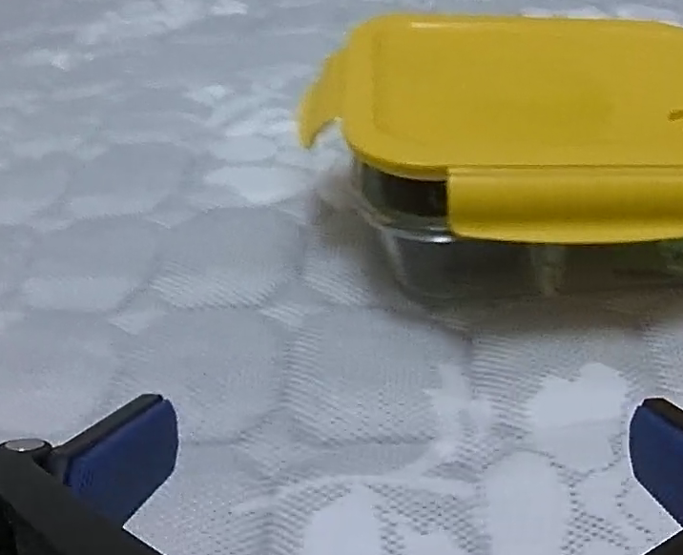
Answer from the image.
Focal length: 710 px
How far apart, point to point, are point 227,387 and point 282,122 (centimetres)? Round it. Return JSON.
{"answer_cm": 20}

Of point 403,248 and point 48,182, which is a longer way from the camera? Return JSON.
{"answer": "point 48,182"}

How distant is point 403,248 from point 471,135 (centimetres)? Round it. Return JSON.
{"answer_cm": 6}

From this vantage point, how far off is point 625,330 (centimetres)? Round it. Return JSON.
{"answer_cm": 28}

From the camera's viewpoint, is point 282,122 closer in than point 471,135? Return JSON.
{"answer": false}

